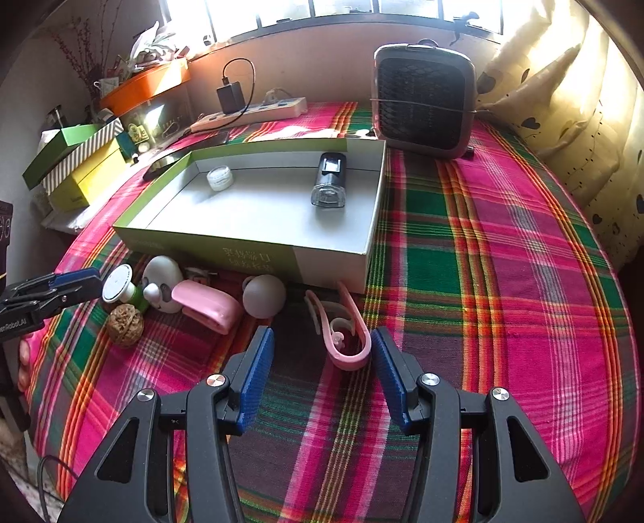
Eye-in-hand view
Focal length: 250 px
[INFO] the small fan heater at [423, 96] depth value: 193 millimeters.
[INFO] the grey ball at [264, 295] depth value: 131 millimeters.
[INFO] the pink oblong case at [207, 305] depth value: 129 millimeters.
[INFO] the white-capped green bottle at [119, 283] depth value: 137 millimeters.
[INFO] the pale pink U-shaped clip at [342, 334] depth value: 127 millimeters.
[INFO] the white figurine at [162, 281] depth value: 144 millimeters.
